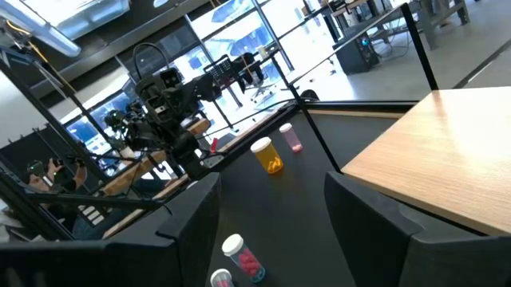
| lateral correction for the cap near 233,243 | left |
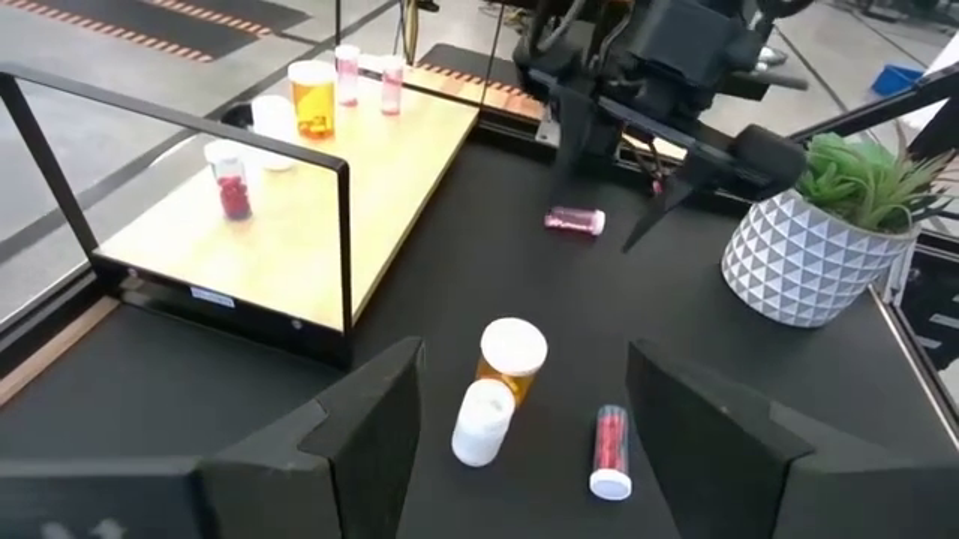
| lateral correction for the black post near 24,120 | left |
